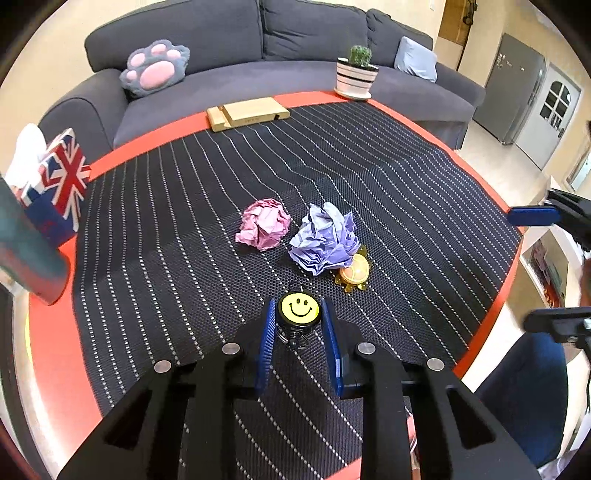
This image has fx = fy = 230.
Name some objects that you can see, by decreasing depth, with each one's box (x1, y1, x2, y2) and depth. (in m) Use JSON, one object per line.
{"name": "potted cactus", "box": [334, 45, 378, 100], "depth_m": 0.362}
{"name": "wooden phone stand", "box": [207, 97, 290, 132], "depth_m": 0.307}
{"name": "orange turtle toy", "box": [335, 245, 370, 293], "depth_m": 0.173}
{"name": "pink crumpled paper", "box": [235, 198, 291, 251], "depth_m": 0.165}
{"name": "purple crumpled paper", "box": [289, 202, 360, 276], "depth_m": 0.163}

